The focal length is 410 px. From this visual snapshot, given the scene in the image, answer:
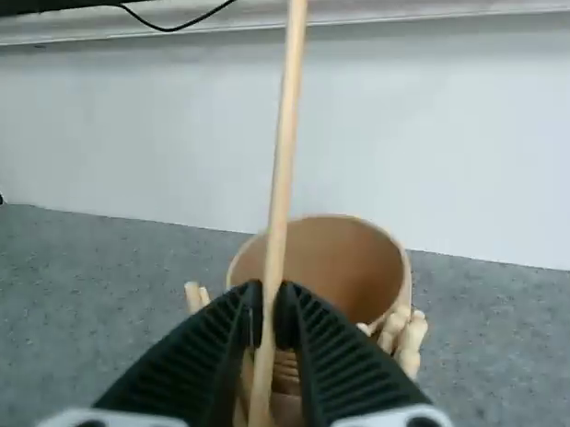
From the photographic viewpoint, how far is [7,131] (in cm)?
58.6

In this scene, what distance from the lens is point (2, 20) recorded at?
17.52 inches

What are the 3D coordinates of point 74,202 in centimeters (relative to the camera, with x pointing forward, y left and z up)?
(61.7, 30.7, 1.5)

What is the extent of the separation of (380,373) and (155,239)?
454mm

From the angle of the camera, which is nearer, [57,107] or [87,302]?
[87,302]

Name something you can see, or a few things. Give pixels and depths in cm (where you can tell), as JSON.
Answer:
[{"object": "paper cup", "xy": [347, 258]}, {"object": "chopstick", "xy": [281, 185], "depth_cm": 11.9}, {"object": "white wall", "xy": [434, 130], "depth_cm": 37.6}]

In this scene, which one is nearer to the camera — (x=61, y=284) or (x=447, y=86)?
(x=447, y=86)

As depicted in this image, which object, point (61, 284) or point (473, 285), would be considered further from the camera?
point (61, 284)

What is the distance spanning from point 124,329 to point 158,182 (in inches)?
8.31

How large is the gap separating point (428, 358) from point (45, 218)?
51.4cm

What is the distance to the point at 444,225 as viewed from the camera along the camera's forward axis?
42.1cm

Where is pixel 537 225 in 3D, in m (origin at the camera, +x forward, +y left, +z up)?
(0.384, -0.236, -0.011)

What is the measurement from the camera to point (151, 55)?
442 millimetres

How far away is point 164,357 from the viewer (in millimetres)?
91

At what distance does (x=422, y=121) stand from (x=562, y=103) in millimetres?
109

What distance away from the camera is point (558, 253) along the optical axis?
0.390 metres

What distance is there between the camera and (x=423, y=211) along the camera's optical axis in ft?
1.384

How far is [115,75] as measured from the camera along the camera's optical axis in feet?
1.547
